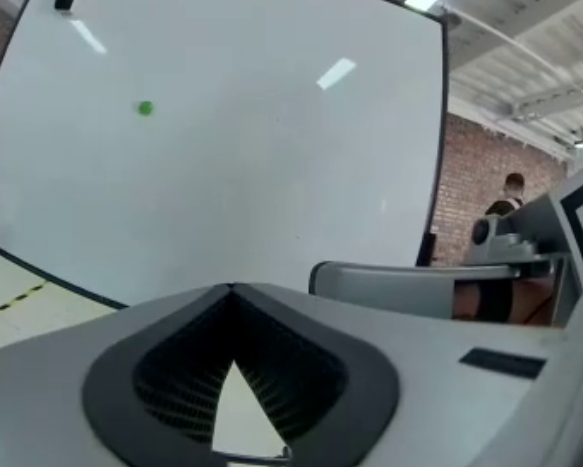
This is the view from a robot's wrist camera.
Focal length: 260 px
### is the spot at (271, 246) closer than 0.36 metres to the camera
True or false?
false

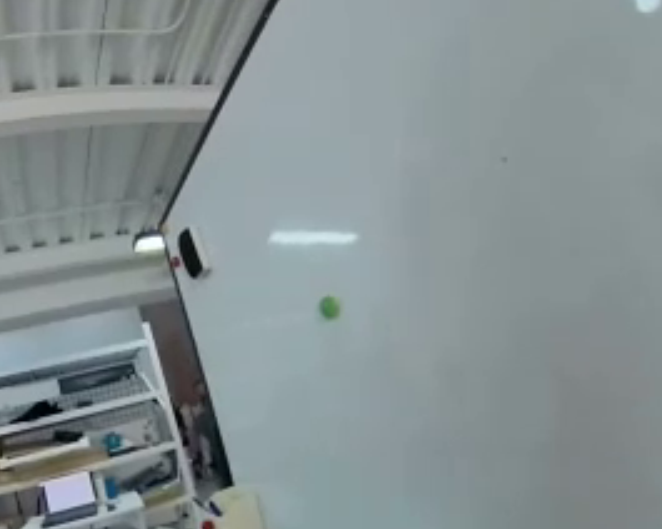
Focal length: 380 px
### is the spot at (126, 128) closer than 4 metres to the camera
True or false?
true

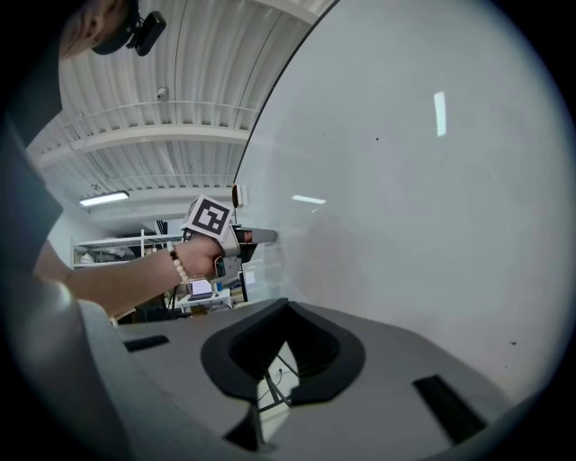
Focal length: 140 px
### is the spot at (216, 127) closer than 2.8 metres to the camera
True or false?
true

